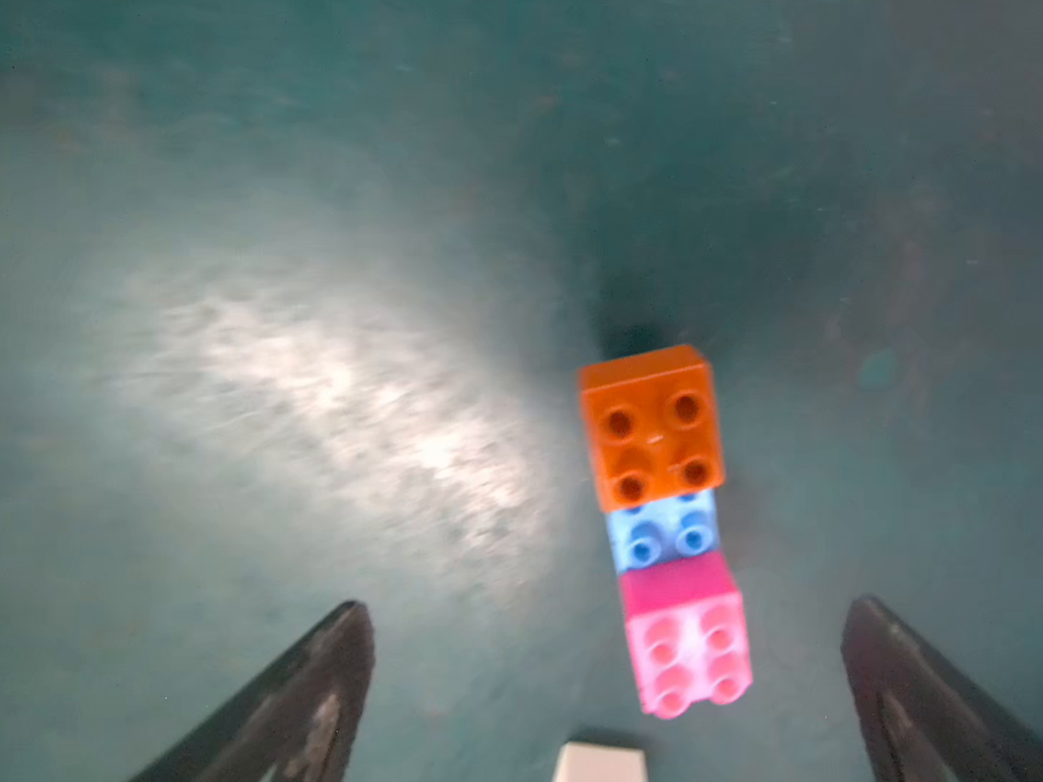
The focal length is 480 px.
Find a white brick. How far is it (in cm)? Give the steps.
Position in the image: (599, 770)
Opposite edges: (556, 769), (646, 769)
Span in pixels = 646 - 556 = 90 px
Actual span ≈ 3.7 cm
Distance = focal length × actual span / span in pixels = 480 × 3.7 / 90 = 19.7 cm
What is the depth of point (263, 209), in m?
0.14
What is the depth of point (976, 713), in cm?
6.9
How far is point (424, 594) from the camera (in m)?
0.17
